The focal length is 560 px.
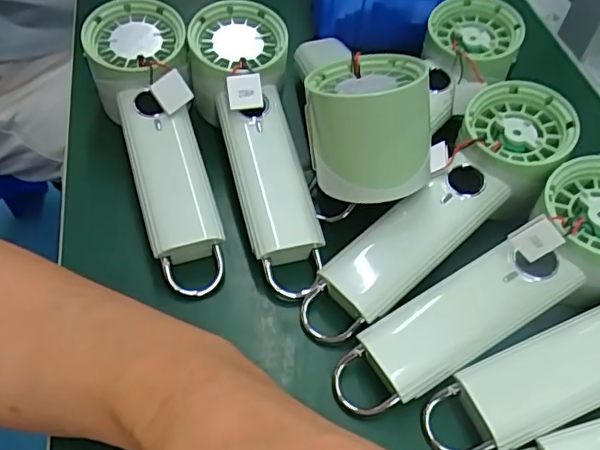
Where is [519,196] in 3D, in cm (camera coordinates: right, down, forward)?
(12.7, -1.7, 32.5)

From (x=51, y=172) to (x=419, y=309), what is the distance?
1.816ft

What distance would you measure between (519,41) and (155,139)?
0.794 feet

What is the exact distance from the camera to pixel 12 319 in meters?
0.237

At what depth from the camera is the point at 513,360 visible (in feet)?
0.885

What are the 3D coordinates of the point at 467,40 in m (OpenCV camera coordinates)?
(0.113, -0.125, 0.379)

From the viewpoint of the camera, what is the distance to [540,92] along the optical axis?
33.2 cm

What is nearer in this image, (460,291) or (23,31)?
(460,291)

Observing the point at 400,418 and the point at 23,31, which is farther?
the point at 23,31

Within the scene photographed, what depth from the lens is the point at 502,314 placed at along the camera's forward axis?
10.86 inches

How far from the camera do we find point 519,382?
26.4 centimetres

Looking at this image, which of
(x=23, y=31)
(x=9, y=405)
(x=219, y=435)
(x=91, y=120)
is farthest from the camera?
(x=23, y=31)

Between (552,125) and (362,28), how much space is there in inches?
6.86

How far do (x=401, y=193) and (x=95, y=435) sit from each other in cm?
17.9

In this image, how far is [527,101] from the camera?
1.099 ft

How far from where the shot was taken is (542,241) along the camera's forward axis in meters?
0.276

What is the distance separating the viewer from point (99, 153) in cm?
37.7

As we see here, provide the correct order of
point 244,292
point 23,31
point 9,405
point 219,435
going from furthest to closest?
point 23,31
point 244,292
point 9,405
point 219,435

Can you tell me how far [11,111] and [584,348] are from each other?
1.956ft

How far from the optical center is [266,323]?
0.306 m

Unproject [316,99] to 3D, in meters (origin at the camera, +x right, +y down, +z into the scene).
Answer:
(0.008, -0.061, 0.272)

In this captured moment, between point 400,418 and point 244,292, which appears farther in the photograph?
point 244,292

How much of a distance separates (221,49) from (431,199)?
0.522 ft
